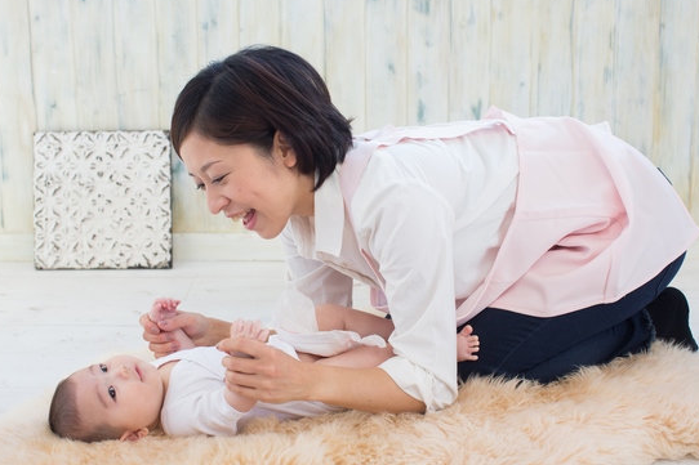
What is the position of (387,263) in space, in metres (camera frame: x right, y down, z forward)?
(0.06, 0.05, 1.49)

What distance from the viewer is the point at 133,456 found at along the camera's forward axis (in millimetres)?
1468

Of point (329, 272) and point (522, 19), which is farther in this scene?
point (522, 19)

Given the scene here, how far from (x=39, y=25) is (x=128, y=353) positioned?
5.63 ft

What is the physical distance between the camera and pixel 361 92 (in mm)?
3296

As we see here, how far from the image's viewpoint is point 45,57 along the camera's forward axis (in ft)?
10.9

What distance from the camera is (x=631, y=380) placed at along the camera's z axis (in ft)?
5.80

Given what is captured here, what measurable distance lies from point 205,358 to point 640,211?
35.5 inches

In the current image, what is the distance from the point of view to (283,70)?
1520 mm

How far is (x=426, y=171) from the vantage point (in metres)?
1.58

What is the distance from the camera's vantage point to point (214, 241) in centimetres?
340

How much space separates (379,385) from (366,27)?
6.64 ft

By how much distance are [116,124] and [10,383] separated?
1497mm

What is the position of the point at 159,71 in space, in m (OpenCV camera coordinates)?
(-0.72, -0.61, 3.30)

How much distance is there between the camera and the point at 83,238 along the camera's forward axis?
3.31 meters

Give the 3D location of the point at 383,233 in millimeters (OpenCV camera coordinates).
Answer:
(58, 2, 1490)

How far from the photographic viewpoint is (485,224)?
1.66 meters

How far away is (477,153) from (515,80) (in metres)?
1.65

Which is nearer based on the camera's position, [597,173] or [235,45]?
[597,173]

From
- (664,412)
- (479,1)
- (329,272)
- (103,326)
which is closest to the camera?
(664,412)

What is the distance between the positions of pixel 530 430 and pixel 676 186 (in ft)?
6.80

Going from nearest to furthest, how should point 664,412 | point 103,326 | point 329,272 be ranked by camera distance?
point 664,412
point 329,272
point 103,326

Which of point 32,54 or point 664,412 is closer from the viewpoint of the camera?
point 664,412
